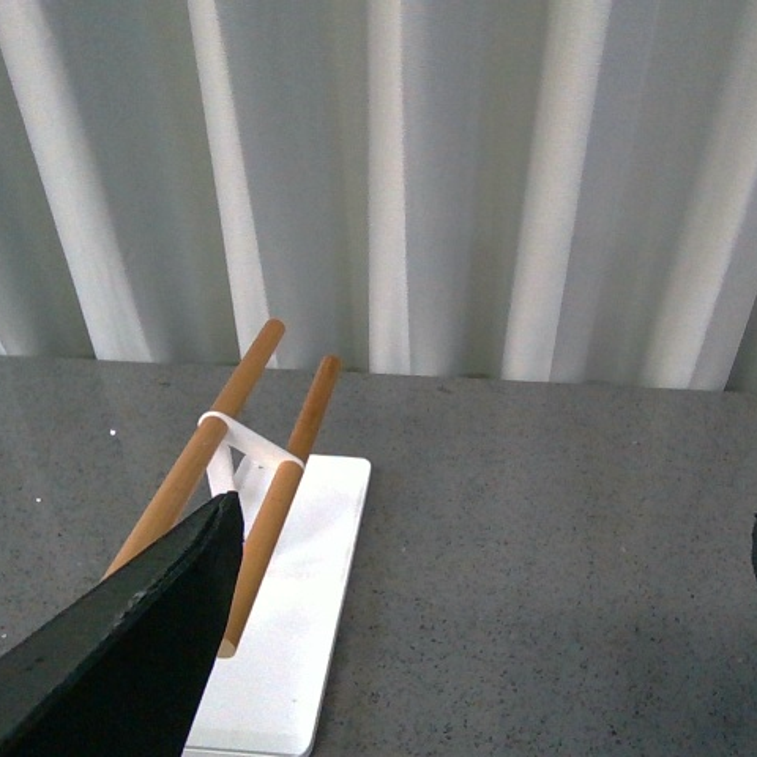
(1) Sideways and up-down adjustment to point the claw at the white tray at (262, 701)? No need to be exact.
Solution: About 11 cm to the left and 27 cm down.
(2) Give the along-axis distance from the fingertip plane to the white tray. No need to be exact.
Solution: Around 14 cm forward.
